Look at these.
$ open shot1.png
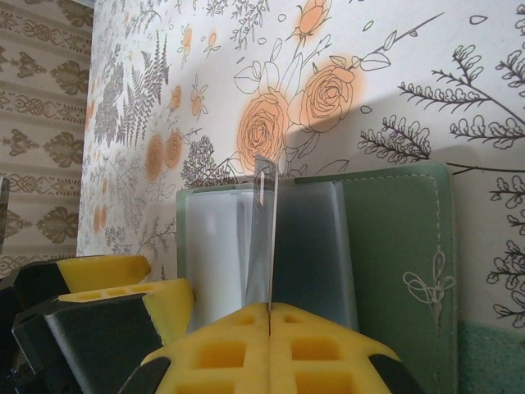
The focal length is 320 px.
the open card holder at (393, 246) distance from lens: 9.2 cm.
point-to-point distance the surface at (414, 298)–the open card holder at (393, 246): 1.5 cm.
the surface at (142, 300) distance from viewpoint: 13.9 cm.
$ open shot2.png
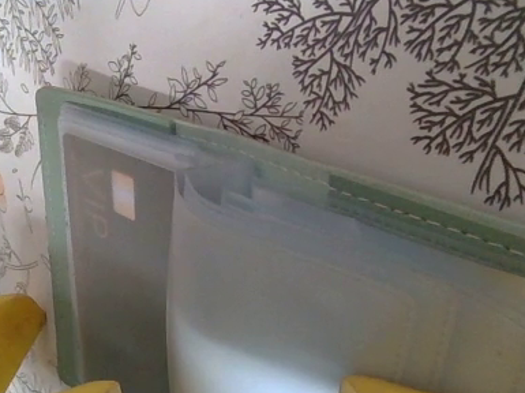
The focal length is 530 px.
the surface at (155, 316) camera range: 12.8 cm.
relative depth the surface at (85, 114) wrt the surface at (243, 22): 3.7 cm.
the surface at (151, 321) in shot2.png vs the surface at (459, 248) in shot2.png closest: The surface at (459, 248) in shot2.png.
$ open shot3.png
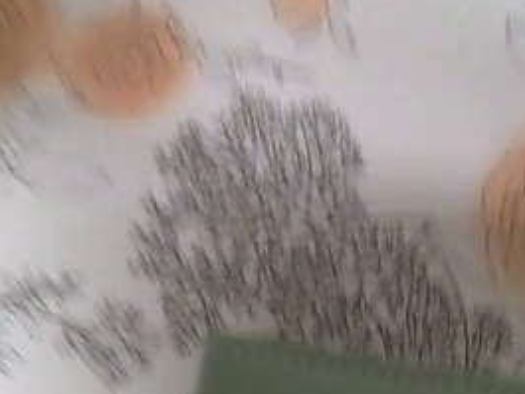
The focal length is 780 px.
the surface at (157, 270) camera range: 16.6 cm.
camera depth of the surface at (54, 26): 18.9 cm.
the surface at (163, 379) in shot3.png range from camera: 15.9 cm.
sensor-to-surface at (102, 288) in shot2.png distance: 14.4 cm.
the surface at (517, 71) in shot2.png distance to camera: 7.3 cm.
